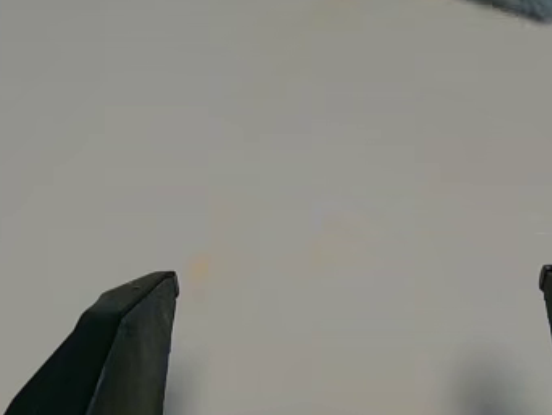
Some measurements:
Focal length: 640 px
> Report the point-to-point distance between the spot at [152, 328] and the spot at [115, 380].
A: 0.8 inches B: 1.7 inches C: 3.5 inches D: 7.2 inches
A
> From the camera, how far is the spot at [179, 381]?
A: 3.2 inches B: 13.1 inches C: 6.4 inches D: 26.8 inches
C
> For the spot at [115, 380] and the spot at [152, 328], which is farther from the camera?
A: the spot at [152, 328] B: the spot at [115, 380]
A
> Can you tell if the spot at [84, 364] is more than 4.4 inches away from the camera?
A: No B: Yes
A
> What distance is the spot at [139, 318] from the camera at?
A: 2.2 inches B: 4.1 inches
B
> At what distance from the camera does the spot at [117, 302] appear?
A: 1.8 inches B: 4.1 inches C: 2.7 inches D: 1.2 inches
B
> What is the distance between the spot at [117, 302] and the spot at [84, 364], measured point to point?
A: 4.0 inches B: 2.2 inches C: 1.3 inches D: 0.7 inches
D
